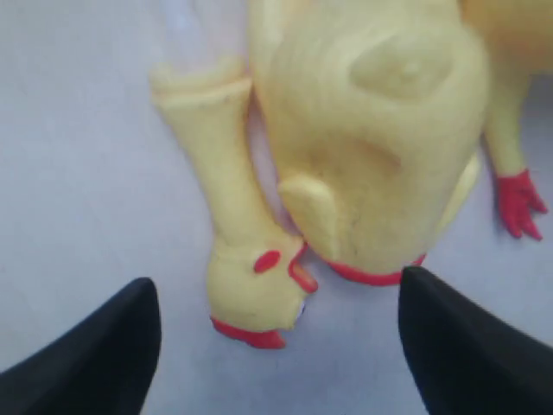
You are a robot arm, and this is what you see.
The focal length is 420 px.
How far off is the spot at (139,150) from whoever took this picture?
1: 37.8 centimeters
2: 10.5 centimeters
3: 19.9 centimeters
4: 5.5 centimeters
3
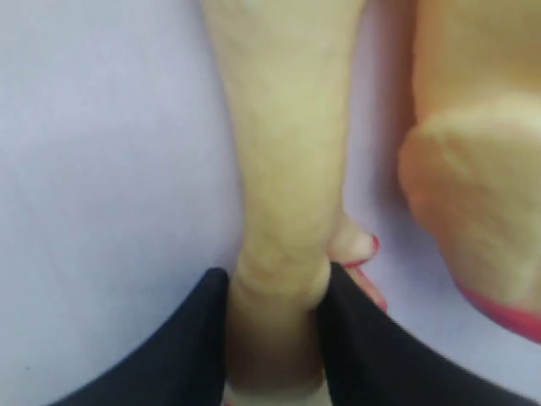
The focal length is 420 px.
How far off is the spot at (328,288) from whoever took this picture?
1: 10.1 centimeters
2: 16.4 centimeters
1
